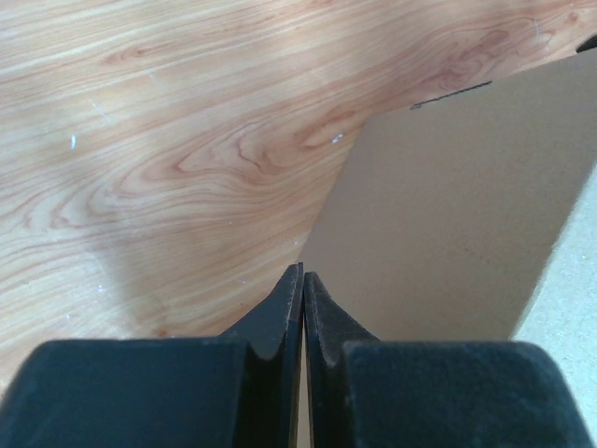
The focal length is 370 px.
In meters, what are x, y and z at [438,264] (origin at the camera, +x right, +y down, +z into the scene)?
(0.054, 0.015, 0.146)

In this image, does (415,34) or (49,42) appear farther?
(415,34)

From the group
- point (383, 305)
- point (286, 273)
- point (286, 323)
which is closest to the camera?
point (286, 323)

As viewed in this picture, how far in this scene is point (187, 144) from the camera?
0.741 feet

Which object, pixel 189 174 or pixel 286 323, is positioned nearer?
pixel 286 323

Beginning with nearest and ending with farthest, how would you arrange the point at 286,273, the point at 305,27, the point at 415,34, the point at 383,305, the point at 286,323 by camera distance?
the point at 286,323, the point at 286,273, the point at 383,305, the point at 305,27, the point at 415,34

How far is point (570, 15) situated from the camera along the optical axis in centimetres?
32.2

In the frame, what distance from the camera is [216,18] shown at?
219mm

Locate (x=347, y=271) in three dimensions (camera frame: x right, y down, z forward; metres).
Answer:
(0.024, 0.025, 0.206)

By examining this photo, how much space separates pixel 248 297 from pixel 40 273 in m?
0.126

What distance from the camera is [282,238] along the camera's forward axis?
0.260 meters

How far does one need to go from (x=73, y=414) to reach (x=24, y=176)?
219 millimetres

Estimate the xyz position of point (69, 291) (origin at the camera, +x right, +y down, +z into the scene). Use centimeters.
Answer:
(-14.1, 3.9, 21.6)

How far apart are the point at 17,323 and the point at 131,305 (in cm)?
6.1

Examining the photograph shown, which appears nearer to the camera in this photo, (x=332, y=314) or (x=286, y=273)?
(x=332, y=314)

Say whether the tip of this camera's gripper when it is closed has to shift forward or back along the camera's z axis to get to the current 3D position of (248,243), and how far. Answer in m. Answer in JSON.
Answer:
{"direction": "forward", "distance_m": 0.102}

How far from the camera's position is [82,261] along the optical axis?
0.216 meters

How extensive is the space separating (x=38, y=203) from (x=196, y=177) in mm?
88

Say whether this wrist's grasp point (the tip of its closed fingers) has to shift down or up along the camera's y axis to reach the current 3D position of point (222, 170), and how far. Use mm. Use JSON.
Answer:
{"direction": "up", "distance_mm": 55}

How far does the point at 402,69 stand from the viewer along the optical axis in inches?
10.66

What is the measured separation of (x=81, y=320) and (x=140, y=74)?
152 millimetres

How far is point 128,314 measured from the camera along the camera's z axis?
0.756 ft

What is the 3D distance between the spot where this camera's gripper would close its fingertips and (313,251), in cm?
10.1

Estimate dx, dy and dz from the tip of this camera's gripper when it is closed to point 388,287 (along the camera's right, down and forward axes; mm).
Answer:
(40, 10, 20)

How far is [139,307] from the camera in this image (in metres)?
0.232

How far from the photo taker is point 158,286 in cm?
23.4

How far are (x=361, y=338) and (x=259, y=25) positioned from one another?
0.216 meters
